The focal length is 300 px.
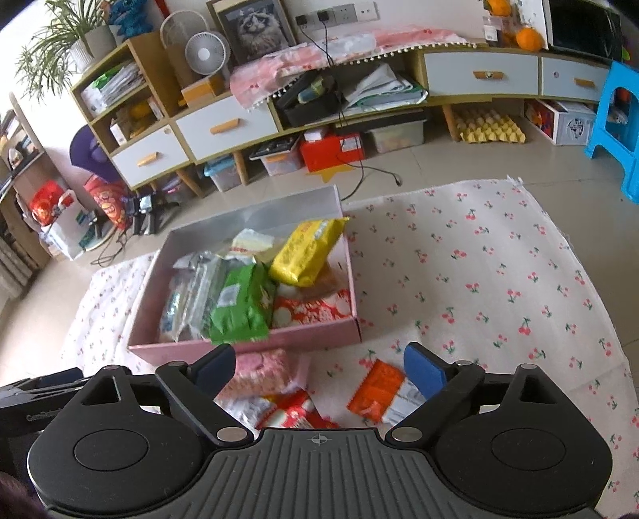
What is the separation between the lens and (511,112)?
3.328ft

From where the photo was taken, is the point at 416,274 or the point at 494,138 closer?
the point at 416,274

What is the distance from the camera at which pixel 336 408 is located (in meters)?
0.228

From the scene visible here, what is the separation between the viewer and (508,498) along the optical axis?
32 millimetres

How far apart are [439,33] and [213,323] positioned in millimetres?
1064

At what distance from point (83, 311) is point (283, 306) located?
432mm

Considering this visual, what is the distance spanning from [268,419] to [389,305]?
0.151 meters

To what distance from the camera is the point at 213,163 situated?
44.01 inches

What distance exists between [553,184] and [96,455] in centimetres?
112.4

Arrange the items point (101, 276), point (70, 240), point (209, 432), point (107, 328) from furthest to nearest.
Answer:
point (70, 240), point (101, 276), point (107, 328), point (209, 432)

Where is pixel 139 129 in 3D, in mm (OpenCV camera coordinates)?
(-757, -609, 974)

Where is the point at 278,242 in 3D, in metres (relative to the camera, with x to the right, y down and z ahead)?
(-0.050, -0.039, 0.353)

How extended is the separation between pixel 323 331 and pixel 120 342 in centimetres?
30.3

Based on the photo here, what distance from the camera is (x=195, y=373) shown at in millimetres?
91

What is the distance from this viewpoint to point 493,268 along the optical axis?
0.267m

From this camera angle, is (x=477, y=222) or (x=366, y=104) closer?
(x=477, y=222)

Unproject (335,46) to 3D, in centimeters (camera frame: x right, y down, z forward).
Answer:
(4.9, -74.5, 76.4)

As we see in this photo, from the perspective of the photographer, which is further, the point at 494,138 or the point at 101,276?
the point at 494,138

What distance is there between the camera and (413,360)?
4.57 inches

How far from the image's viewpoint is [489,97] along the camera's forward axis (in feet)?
2.604

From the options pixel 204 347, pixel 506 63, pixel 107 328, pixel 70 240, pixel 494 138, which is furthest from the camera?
pixel 70 240

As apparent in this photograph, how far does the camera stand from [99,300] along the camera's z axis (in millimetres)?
426

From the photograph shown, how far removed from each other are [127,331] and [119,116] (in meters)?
1.106
